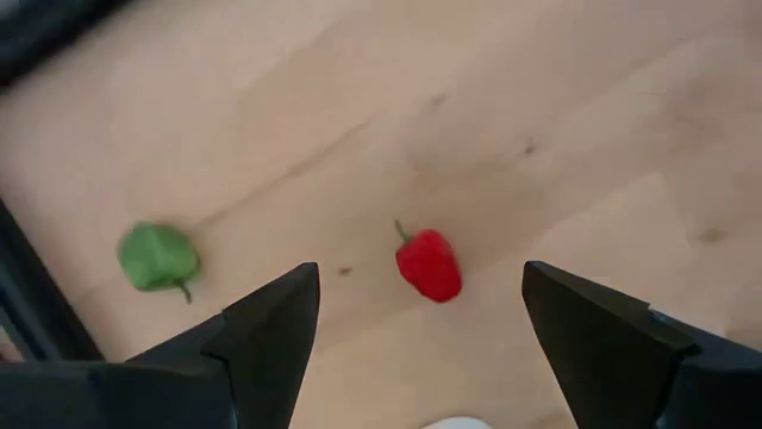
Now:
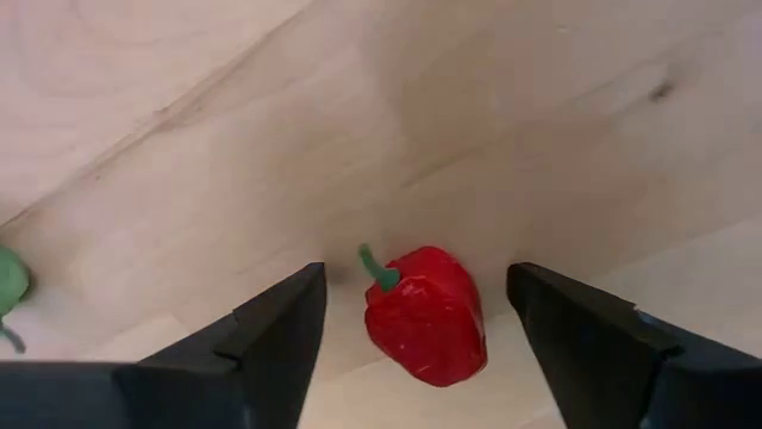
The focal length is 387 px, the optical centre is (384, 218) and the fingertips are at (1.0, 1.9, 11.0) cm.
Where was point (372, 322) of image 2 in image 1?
[399, 258]
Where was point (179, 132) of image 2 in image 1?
[299, 176]
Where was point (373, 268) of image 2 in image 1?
[402, 235]
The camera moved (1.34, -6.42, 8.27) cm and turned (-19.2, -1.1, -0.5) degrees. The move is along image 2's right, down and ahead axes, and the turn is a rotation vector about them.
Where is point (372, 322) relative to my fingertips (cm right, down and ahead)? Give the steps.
Match in image 1: (399, 258)
Lens distortion: small
Without the rotation = (399, 258) rotated by (19.2, 1.1, 0.5) degrees = (407, 127)
Shift in y = 127 - 322 = -195 px
Pixels from centre = 127 - 218 = -91 px
Depth = (focal length * move down - pixels from centre * move ahead) / shift = (387 * (-6.42) - (-91) * 8.27) / (-195) = (-2484.54 - (-752.57)) / (-195) = -1731.97 / (-195) = 8.9 cm
Right of the camera = (x - centre x) * depth / focal length = (372 - 384) * 8.9 / 387 = -0.3 cm
Down from the camera = (y - centre y) * depth / focal length = (322 - 218) * 8.9 / 387 = 2.4 cm
From the fingertips = (right, down, depth) - fingertips = (-0.3, 2.4, 8.9) - (1.0, 1.9, 11.0) = (-1.3, 0.5, -2.1) cm
Between the fingers? yes
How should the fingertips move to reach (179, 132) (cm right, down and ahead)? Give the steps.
Match in image 1: (299, 176)
Lens distortion: small
Without the rotation = (299, 176) rotated by (19.2, 1.1, 0.5) degrees = (300, 34)
Shift in x = 300 - 179 = 121 px
Pixels from centre = 300 - 384 = -84 px
Depth = (focal length * move right - pixels from centre * move ahead) / shift = (387 * 1.34 - (-84) * 8.27) / 121 = (518.58 - (-694.68)) / 121 = 1213.26 / 121 = 10.0 cm
Right of the camera = (x - centre x) * depth / focal length = (179 - 384) * 10.0 / 387 = -5.3 cm
Down from the camera = (y - centre y) * depth / focal length = (132 - 218) * 10.0 / 387 = -2.2 cm
From the fingertips = (right, down, depth) - fingertips = (-5.3, -2.2, 10.0) - (1.0, 1.9, 11.0) = (-6.3, -4.1, -1.0) cm
Between the fingers? no
